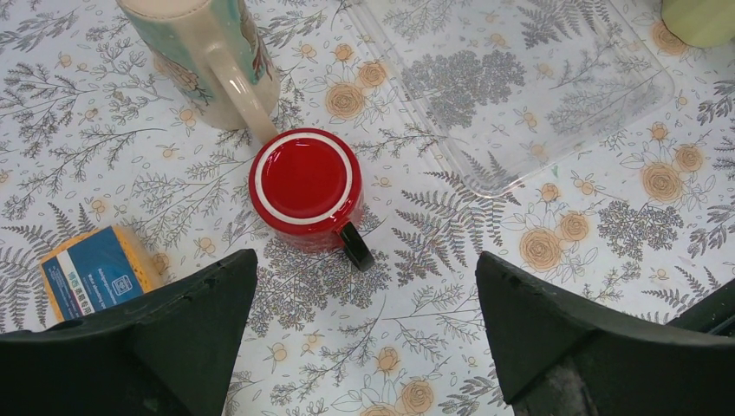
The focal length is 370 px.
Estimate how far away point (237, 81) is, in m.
0.280
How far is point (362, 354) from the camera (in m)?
0.322
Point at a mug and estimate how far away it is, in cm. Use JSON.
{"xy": [200, 36], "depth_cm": 25.1}
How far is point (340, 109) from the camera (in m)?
0.373
